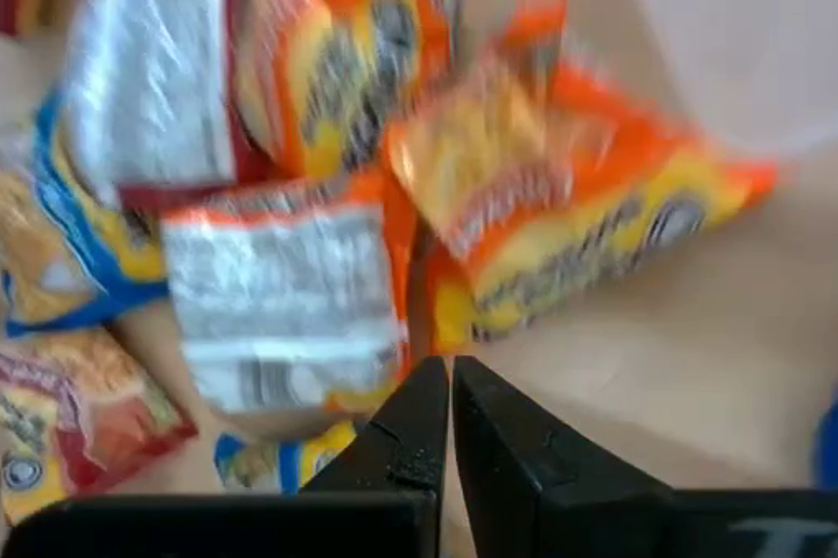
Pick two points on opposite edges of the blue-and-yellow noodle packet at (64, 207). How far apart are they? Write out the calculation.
Actual span ≈ 12.9 cm
Edge pixels: (41, 108), (91, 324)
Span in pixels = √((91 - 41)² + (324 - 108)²) = 222 px
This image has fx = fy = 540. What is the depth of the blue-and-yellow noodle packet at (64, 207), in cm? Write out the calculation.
Depth = focal length × actual span / span in pixels = 540 × 12.9 / 222 = 31.4 cm
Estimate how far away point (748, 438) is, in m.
0.199
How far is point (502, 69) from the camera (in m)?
0.174
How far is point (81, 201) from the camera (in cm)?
30.0
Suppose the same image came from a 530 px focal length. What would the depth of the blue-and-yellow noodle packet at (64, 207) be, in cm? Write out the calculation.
Depth = focal length × actual span / span in pixels = 530 × 12.9 / 222 = 30.8 cm
